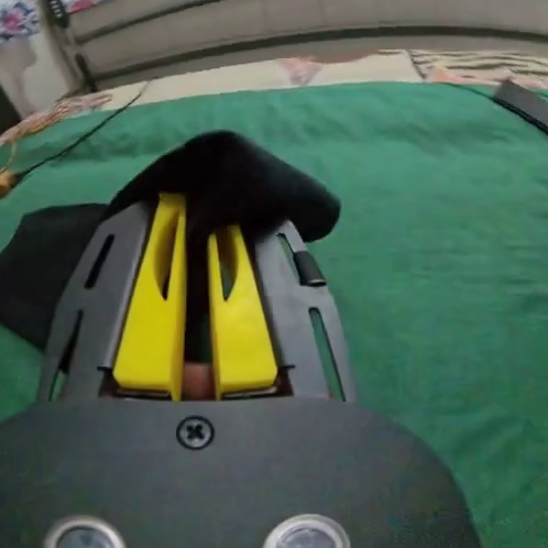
Find the depth of point 478,171. 37.8 cm
Could you estimate how far point 418,251 is from the camera? 33.1 cm
Distance of point 35,269 from the lens? 37.0 cm
Has point 342,26 got more than 200 cm of space between it and the camera? Write 1 for yes and 0 for no. 0
Given point 34,188 and point 449,130, return the one farther from the camera. point 34,188
Point 87,175 — depth? 53.0 cm
Find the distance between point 87,175 and point 35,269. 26.0 cm
